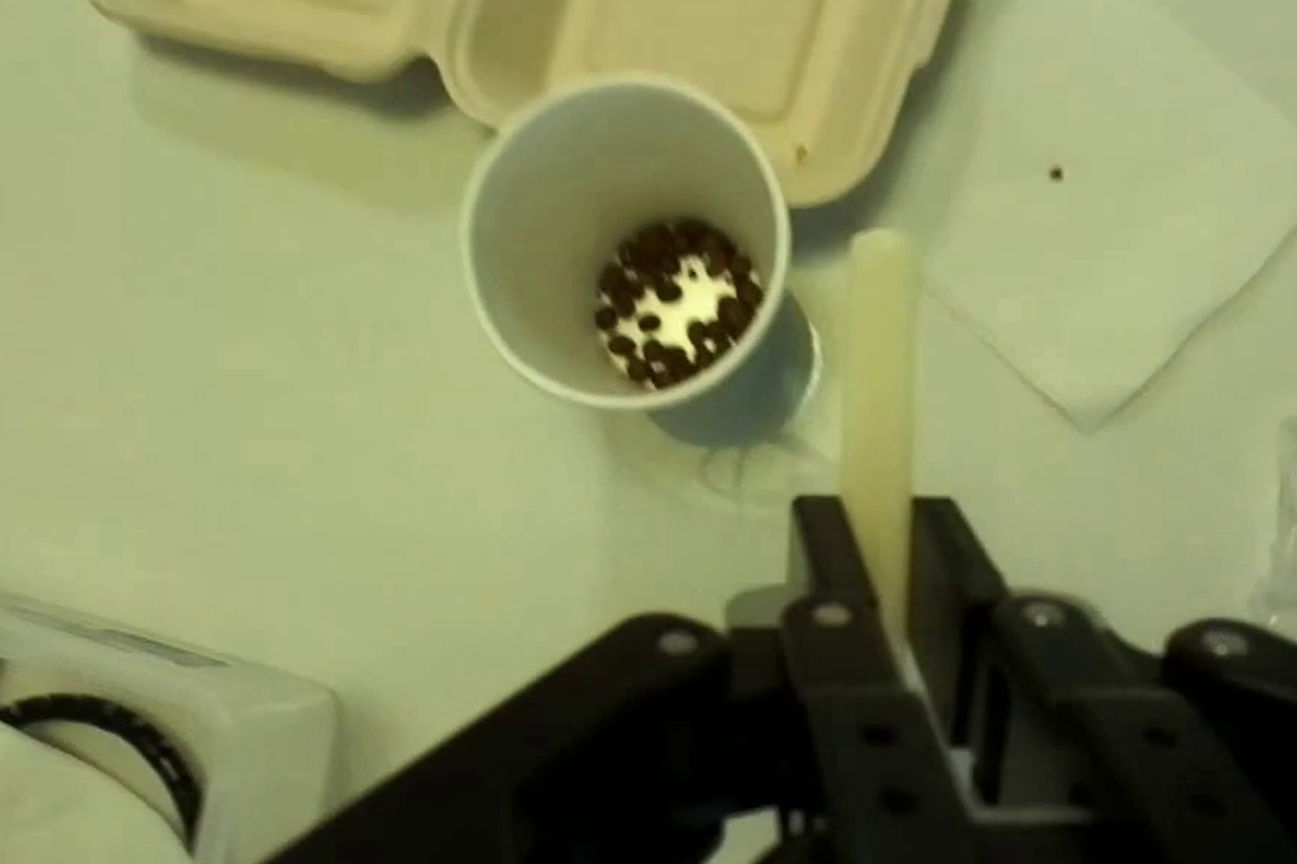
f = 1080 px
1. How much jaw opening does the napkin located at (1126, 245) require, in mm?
117 mm
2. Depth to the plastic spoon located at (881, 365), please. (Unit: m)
0.166 m
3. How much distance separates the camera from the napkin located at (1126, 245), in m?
0.374 m
